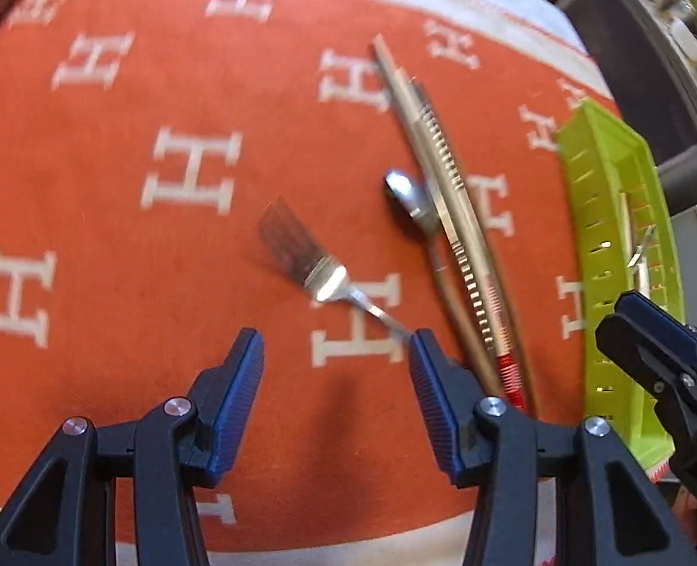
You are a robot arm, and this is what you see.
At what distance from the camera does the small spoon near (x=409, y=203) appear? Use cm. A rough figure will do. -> It's roughly 19 cm from the lens.
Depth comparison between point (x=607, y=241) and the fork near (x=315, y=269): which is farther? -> It would be point (x=607, y=241).
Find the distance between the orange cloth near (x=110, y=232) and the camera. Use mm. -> The camera is 145 mm from the orange cloth near (x=110, y=232).
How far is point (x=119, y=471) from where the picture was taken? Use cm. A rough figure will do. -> 7 cm from the camera.
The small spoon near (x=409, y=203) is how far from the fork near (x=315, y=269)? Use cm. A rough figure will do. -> Somewhere around 6 cm.
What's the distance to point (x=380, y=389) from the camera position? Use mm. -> I'd estimate 173 mm.
